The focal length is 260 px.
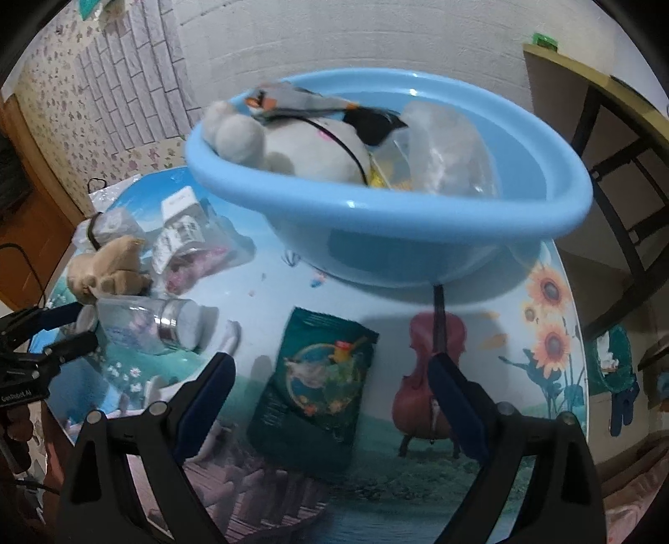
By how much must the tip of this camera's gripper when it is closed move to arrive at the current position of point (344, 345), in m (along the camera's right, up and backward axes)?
(0.005, 0.004, -0.001)

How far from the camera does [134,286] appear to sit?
156 millimetres

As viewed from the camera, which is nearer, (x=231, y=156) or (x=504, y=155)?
(x=231, y=156)

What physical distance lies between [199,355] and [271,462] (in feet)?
0.256

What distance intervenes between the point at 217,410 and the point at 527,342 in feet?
0.575

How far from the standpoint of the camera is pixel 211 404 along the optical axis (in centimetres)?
8.1

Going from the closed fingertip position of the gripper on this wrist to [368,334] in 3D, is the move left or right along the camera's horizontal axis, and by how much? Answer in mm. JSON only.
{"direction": "right", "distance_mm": 19}

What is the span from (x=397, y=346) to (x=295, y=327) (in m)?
0.057

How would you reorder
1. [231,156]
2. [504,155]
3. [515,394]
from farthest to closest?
[504,155], [515,394], [231,156]

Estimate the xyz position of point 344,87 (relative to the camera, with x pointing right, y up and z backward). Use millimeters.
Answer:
(13, 196, -204)

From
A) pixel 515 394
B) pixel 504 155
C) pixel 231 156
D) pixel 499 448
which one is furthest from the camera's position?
pixel 504 155

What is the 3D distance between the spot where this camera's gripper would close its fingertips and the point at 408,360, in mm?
41

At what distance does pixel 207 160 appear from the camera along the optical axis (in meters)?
0.085

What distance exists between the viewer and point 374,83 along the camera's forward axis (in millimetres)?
202

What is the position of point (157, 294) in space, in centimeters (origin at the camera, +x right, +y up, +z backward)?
(-13.4, -0.9, -16.4)

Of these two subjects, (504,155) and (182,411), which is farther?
(504,155)

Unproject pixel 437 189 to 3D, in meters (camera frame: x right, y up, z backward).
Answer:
(0.040, 0.036, -0.088)

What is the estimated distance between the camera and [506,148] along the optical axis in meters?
0.154

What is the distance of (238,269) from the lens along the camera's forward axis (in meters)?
0.176

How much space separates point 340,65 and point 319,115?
1.744ft

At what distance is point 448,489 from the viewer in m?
0.087

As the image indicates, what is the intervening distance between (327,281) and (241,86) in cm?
69.7

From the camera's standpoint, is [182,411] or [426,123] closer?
[182,411]

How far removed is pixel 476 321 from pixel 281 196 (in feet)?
0.444

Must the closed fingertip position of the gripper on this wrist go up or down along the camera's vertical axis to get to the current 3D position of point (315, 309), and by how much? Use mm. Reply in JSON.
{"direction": "up", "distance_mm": 20}

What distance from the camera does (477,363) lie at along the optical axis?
12.5cm

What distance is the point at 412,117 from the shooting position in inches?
3.60
